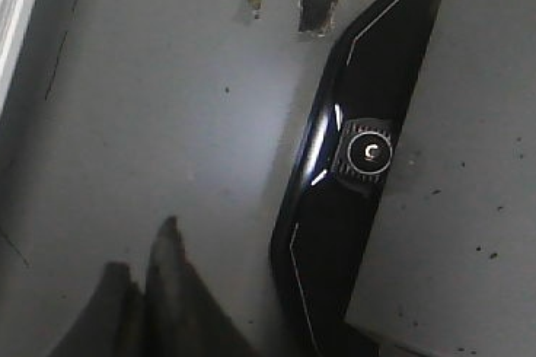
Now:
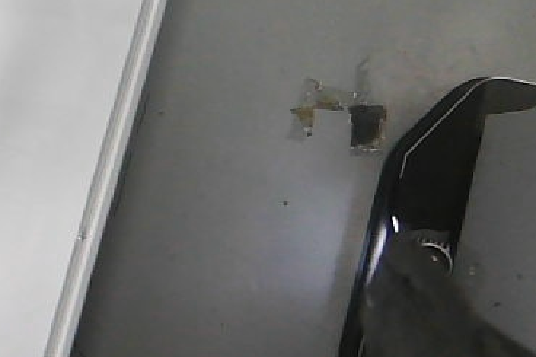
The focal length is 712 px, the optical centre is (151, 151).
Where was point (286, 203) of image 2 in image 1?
[227, 89]
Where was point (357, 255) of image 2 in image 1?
[297, 144]
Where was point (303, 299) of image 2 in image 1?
[240, 188]
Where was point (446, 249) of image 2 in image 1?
[387, 138]
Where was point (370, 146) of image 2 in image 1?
[319, 31]
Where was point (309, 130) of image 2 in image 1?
[257, 13]
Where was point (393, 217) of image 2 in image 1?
[336, 105]
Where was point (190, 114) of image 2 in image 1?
out of view
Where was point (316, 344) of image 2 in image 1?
[250, 233]
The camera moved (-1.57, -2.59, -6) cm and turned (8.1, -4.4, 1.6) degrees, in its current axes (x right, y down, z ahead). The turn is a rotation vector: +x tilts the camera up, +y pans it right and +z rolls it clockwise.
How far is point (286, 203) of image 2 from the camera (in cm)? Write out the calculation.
Same point in image 1: (227, 89)
Lens distortion: small
With the camera's turn undone = (227, 89) rotated by (-8.1, 4.4, -1.6) degrees = (282, 187)
Disparity in y = 187 - 203 = -16 px
Pixels from centre = 187 - 151 = 36 px
Depth = (focal length * move down - pixels from centre * move ahead) / disparity = (712 * (-2.59) - 36 * (-6)) / (-16) = (-1844.08 - (-216)) / (-16) = -1628.08 / (-16) = 101.8 cm
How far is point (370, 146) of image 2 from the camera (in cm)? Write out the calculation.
Same point in image 1: (319, 31)
Lens distortion: small
With the camera's turn undone = (319, 31) rotated by (-8.1, 4.4, -1.6) degrees = (373, 126)
Disparity in y = 126 - 146 = -20 px
Pixels from centre = 126 - 151 = -25 px
Depth = (focal length * move down - pixels from centre * move ahead) / disparity = (712 * (-2.59) - (-25) * (-6)) / (-20) = (-1844.08 - 150) / (-20) = -1994.08 / (-20) = 99.7 cm
